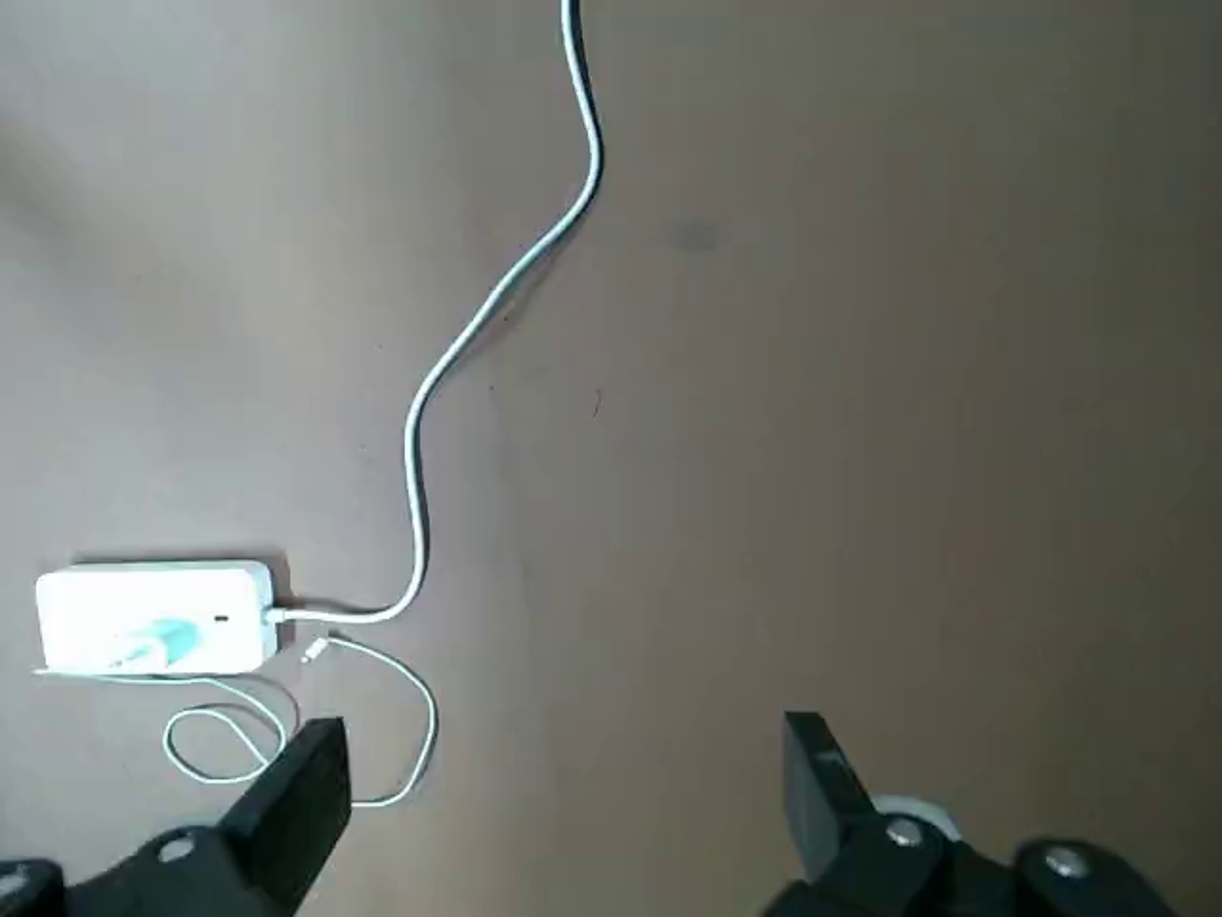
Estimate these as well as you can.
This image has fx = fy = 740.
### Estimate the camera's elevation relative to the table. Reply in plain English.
The lens's height over the table is 0.592 m.

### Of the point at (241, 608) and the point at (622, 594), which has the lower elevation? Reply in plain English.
The one that's lower is the point at (622, 594).

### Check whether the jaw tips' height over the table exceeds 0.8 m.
no

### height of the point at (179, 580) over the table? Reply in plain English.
The point at (179, 580) is 0.028 m above the table.

